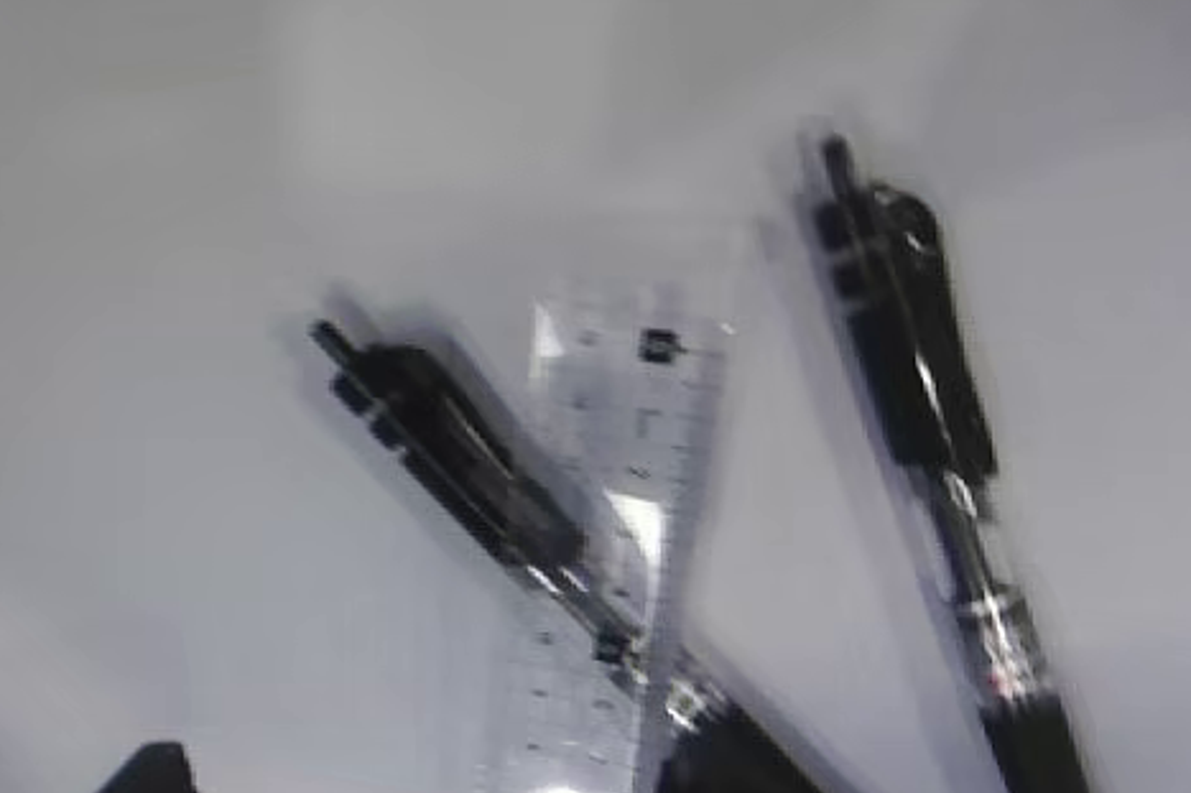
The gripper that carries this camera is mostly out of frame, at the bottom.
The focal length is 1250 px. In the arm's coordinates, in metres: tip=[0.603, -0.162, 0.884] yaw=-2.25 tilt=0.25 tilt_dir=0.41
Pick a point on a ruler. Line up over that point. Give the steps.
Ruler: at (621, 406)
Where the gripper would land: (527, 509)
Gap right in the picture ≈ 0.014 m
Gap up in the picture ≈ 0.019 m
Picture right, in the arm's axes = (cos(yaw), sin(yaw)) = (cos(-2.25), sin(-2.25)) = (-0.628, -0.778)
Picture up, in the arm's axes = (-sin(yaw), cos(yaw)) = (0.778, -0.628)
Move = gap right × picture right + gap up × picture up = 0.014 × (-0.628, -0.778) + 0.019 × (0.778, -0.628) = (0.006, -0.023) m
Target = tip + move = (0.603, -0.162) + (0.006, -0.023) = (0.609, -0.185) m
Length of the move = √(0.006² + (-0.023)²) = 0.024 m
Lined up before the move (within 0.02 m)? 0.024 ≥ 0.02, so no
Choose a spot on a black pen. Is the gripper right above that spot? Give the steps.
Black pen: at (876, 230)
Where the gripper would land: (527, 509)
Gap right in the picture ≈ 0.049 m
Gap up in the picture ≈ 0.045 m
Picture right, in the arm's axes = (cos(yaw), sin(yaw)) = (cos(-2.25), sin(-2.25)) = (-0.628, -0.778)
Picture up, in the arm's axes = (-sin(yaw), cos(yaw)) = (0.778, -0.628)
Move = gap right × picture right + gap up × picture up = 0.049 × (-0.628, -0.778) + 0.045 × (0.778, -0.628) = (0.004, -0.066) m
Target = tip + move = (0.603, -0.162) + (0.004, -0.066) = (0.607, -0.228) m
Length of the move = √(0.004² + (-0.066)²) = 0.066 m
Lined up (within 0.02 m)? 0.066 ≥ 0.02, so no
